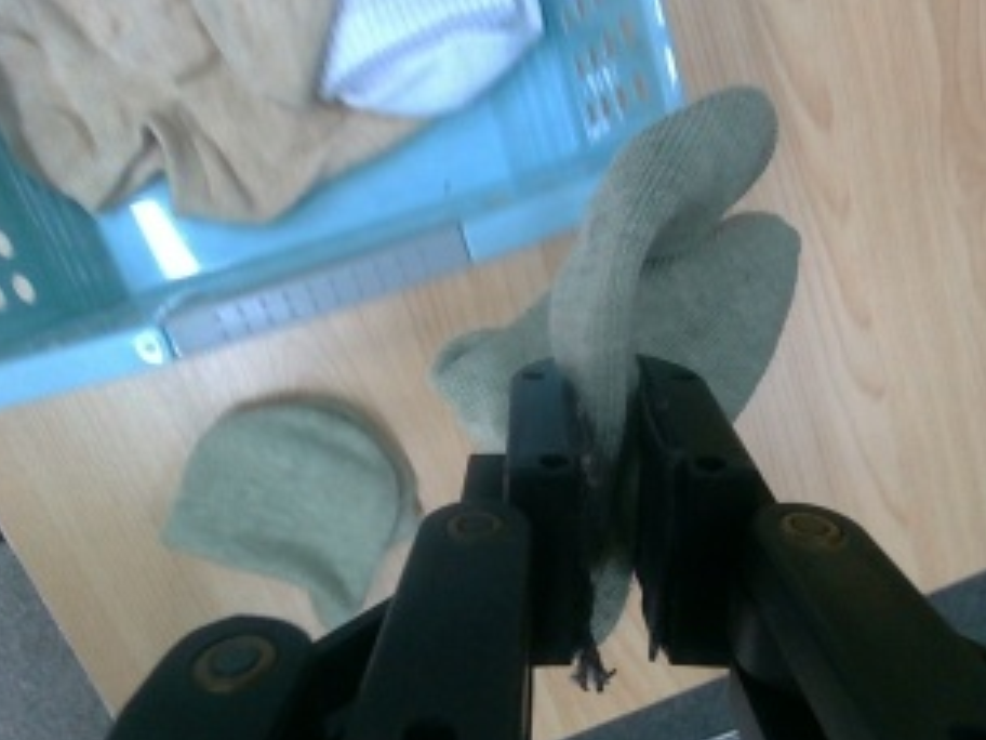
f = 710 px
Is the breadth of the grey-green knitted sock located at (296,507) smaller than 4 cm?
Nope.
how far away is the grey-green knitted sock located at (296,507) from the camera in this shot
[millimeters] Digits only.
268
